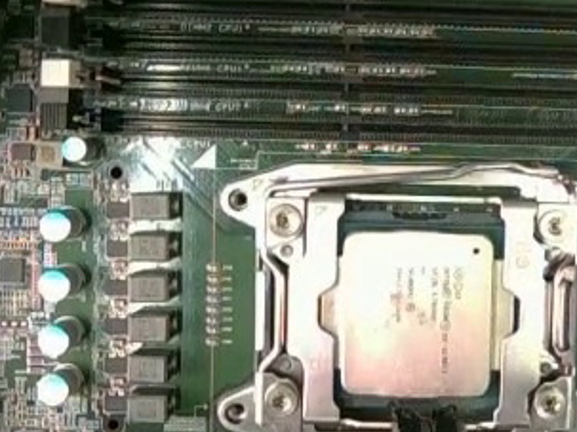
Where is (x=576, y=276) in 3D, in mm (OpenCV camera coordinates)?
(75, 16, 191)

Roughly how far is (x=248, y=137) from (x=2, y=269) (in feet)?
0.242

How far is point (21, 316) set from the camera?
21.2 cm

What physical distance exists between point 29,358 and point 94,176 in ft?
0.170

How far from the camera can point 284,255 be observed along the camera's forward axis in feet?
0.659

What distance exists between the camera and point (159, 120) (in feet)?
0.668

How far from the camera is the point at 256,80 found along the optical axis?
0.199 metres

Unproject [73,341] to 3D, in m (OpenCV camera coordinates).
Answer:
(-0.055, 0.032, 0.205)

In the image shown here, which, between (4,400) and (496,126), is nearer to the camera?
(496,126)

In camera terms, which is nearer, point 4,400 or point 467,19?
point 467,19

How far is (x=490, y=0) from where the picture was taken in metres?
0.192

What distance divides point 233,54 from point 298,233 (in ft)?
0.163

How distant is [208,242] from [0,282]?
5.6cm

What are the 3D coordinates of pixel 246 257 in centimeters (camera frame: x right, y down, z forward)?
(-1.1, 1.1, 20.5)

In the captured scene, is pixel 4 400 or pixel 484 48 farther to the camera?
pixel 4 400

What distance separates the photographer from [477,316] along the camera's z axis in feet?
0.630

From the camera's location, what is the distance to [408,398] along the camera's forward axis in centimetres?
19.6

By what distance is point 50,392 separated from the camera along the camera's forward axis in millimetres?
204

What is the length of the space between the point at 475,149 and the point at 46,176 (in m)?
0.114

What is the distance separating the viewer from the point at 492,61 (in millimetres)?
192
